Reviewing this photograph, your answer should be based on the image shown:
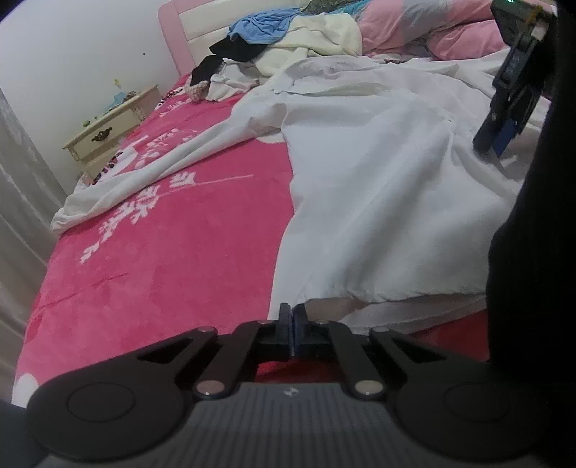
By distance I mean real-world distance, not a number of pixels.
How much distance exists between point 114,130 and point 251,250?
4.587 feet

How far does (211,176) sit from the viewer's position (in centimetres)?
31.8

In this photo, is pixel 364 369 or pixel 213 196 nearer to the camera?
pixel 364 369

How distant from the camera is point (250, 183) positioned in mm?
289

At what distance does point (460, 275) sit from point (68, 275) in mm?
418

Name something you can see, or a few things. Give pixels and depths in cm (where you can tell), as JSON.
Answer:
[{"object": "white shirt", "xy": [378, 187]}, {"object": "pink bedspread", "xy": [173, 259], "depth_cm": 23.4}]

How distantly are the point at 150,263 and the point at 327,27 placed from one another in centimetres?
79.8

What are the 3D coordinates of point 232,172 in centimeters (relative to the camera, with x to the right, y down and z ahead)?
(-7.1, -8.6, 31.4)

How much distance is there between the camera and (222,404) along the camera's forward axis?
55 millimetres

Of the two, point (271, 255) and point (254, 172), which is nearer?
point (271, 255)

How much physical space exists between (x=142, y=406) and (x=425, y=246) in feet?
0.55

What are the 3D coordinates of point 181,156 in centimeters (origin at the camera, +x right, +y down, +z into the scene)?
(-15.8, -12.6, 35.3)

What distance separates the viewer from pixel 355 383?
61 mm

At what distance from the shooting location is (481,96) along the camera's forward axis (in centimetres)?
30.2

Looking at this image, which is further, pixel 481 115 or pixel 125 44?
pixel 125 44

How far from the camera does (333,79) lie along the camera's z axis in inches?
18.76

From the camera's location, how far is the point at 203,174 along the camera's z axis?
327mm

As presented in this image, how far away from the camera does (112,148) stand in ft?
3.83
